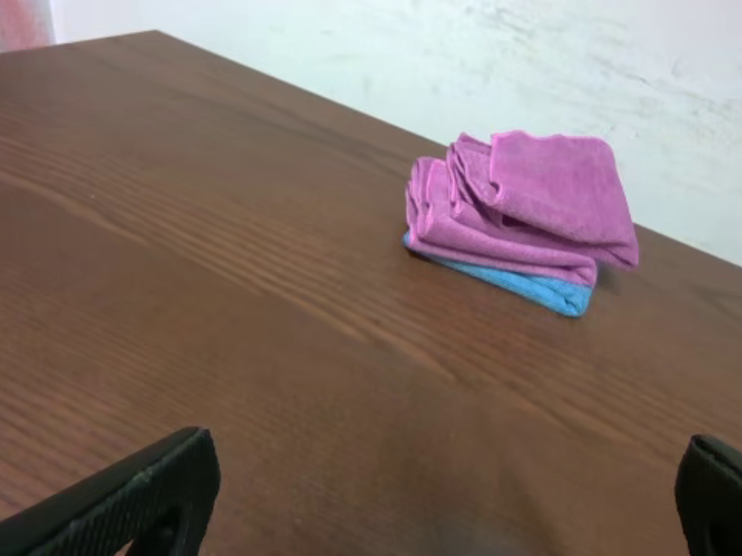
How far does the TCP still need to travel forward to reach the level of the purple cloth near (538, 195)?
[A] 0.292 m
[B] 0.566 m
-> A
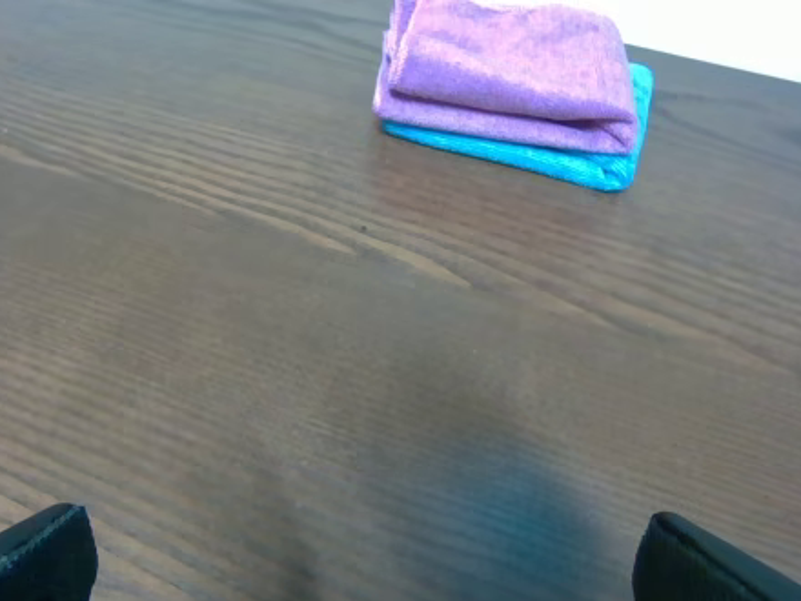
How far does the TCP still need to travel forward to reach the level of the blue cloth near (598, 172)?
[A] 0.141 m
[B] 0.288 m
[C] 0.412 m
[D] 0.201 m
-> B
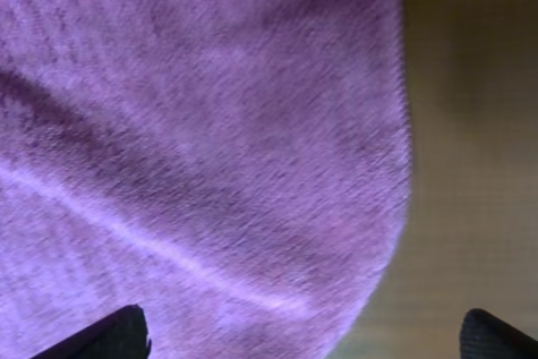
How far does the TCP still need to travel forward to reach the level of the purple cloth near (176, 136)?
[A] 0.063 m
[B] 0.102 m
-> A
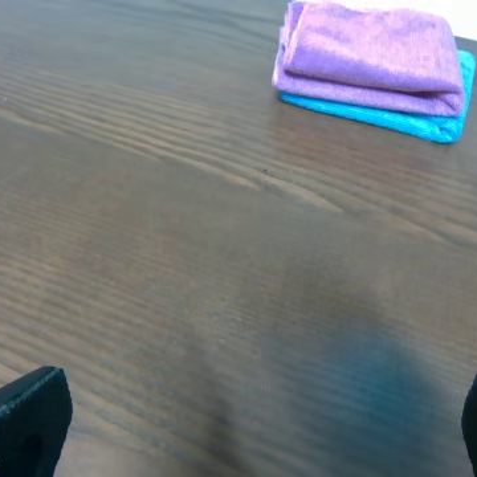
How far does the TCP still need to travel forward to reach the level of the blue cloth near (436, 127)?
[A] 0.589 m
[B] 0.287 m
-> B
